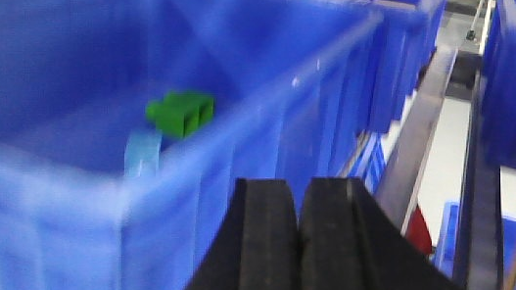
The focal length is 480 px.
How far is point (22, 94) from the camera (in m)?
0.48
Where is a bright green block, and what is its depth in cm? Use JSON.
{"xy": [180, 113], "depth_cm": 53.8}
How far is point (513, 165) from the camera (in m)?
0.57
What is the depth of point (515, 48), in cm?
53.0
